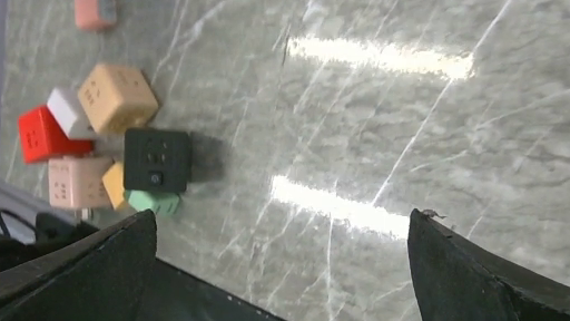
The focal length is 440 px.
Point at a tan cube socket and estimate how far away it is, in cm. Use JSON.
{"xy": [116, 98], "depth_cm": 44.6}
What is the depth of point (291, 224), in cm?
41.2
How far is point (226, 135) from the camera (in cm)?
44.6
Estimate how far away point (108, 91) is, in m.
0.450
